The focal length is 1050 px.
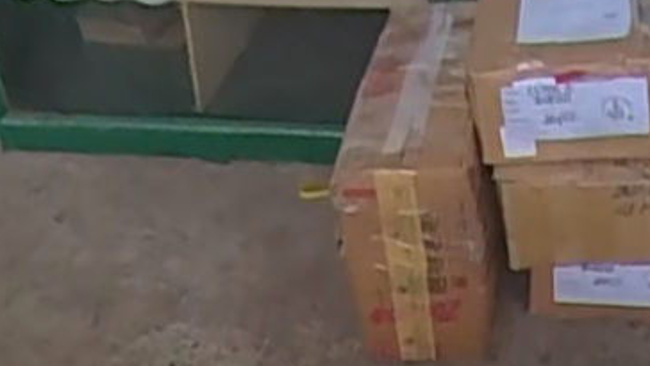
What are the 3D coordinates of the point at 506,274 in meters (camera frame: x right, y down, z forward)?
(0.231, 0.116, 1.319)

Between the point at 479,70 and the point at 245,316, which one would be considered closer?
the point at 479,70

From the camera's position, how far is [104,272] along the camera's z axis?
159.7 cm

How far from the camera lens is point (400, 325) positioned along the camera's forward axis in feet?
4.347

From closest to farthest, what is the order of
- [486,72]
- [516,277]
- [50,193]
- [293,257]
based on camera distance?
[486,72], [516,277], [293,257], [50,193]

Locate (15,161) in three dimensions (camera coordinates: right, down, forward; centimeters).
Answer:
(-50.2, -3.5, 175.7)

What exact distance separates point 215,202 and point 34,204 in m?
0.272

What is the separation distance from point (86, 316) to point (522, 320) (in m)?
0.619

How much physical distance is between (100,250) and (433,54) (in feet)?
2.023

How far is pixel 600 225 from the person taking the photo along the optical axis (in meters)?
1.260

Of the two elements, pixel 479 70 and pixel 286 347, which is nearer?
pixel 479 70

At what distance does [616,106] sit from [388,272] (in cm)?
33.8

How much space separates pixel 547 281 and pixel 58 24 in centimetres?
84.5

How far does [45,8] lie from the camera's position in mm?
1630

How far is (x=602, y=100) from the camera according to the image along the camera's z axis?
1.187m

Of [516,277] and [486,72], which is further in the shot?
[516,277]

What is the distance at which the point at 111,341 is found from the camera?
1.458 meters

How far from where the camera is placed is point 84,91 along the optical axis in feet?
5.628

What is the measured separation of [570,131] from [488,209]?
0.441 ft

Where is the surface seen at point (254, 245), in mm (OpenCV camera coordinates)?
(-104, 93, 1575)

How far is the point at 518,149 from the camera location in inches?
48.14

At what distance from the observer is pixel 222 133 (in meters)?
1.720

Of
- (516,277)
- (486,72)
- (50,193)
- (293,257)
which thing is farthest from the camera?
(50,193)
